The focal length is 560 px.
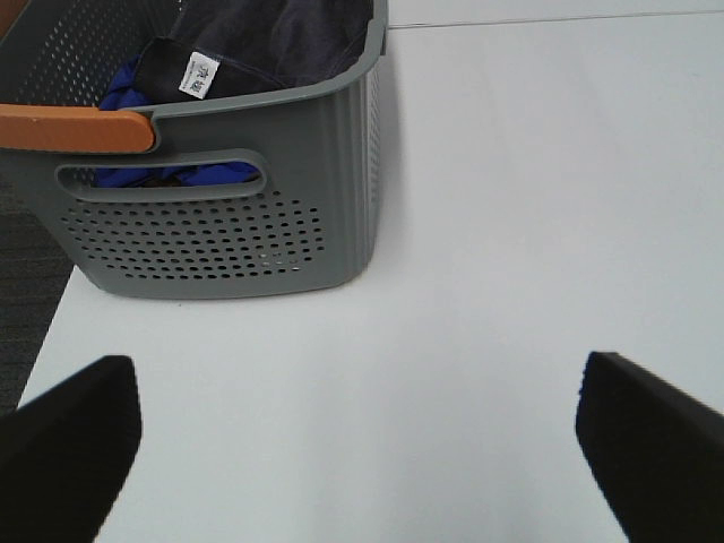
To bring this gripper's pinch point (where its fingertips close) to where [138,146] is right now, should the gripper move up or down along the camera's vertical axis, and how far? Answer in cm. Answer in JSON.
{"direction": "up", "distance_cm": 8.5}

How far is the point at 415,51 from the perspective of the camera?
0.65 metres

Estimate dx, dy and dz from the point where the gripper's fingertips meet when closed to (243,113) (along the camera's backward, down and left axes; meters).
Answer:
(-0.171, -0.101, 0.061)

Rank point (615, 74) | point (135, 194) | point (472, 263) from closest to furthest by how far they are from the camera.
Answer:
point (135, 194) < point (472, 263) < point (615, 74)

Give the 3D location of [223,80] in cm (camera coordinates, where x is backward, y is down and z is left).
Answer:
(-47.1, -13.9, 11.5)

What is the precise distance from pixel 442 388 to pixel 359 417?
0.06 metres

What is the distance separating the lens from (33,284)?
1.27m

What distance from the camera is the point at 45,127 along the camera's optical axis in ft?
0.95

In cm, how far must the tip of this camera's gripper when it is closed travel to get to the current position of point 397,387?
27.4

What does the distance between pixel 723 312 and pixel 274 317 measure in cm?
32.9

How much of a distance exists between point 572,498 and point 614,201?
25.6cm

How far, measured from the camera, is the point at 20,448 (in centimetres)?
8.1

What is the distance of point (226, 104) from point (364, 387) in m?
0.21

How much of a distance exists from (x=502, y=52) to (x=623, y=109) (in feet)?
0.50

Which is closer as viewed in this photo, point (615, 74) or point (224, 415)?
point (224, 415)

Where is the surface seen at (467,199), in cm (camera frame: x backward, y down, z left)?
(-49.5, -4.2, -9.5)

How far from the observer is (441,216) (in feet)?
1.59

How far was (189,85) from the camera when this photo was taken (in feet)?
1.55

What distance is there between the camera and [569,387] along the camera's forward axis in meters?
0.38

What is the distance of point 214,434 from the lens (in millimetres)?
373

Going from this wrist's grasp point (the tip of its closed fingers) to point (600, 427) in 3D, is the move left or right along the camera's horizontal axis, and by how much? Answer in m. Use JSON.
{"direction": "right", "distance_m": 0.048}

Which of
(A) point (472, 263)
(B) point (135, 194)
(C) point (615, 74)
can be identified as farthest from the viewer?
(C) point (615, 74)

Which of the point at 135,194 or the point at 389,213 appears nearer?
the point at 135,194

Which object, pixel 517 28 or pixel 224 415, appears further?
pixel 517 28

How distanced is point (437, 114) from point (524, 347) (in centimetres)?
27.3

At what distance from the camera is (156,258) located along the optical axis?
1.294 ft

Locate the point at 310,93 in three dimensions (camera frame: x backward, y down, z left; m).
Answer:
(-0.288, -0.079, 0.025)
